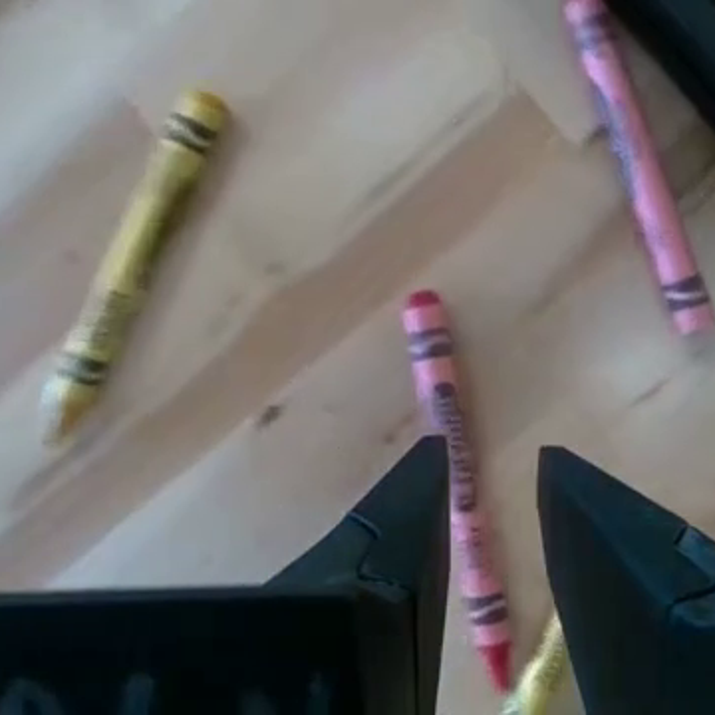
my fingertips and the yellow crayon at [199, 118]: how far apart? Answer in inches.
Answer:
4.3 inches.
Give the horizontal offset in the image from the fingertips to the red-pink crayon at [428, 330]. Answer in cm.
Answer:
Left by 1.5 centimetres.
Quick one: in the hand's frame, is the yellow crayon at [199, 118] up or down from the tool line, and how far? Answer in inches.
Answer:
Up by 2.2 inches.
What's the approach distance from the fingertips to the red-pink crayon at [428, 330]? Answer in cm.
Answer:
4.4 centimetres.
